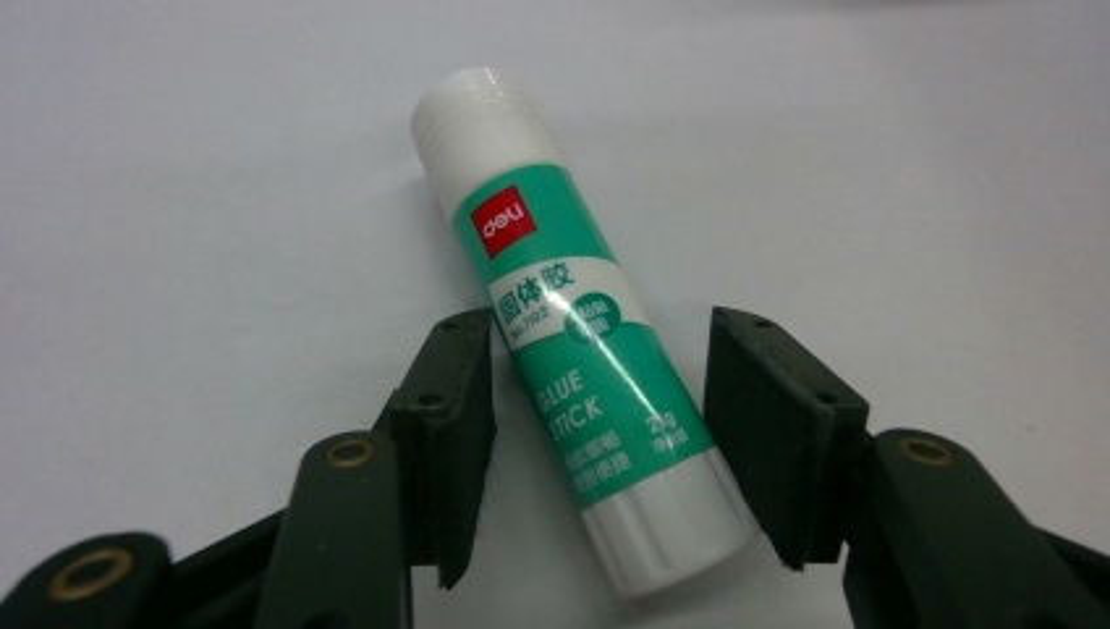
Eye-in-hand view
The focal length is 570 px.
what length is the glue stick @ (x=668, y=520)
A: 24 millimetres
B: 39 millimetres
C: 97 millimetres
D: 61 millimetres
C
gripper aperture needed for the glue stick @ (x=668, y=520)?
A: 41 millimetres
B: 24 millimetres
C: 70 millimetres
B
